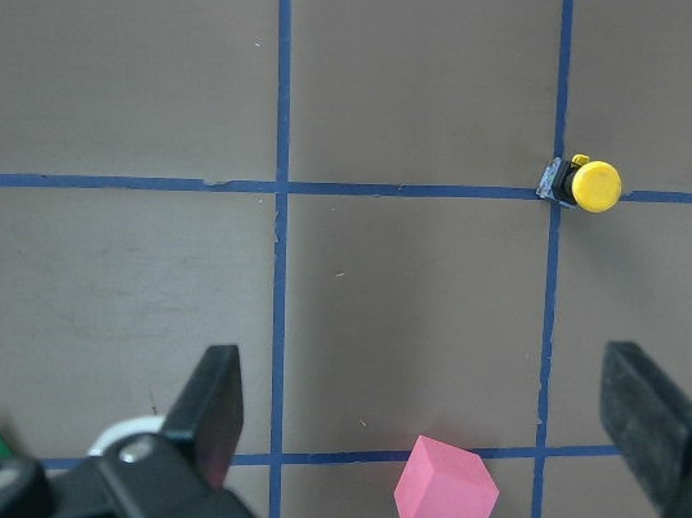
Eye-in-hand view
Seen from the wrist camera, the pink cube is offset from the fingertips by 3.6cm right.
Only counting the approach direction, the pink cube is forward of the fingertip plane by 27.1cm.
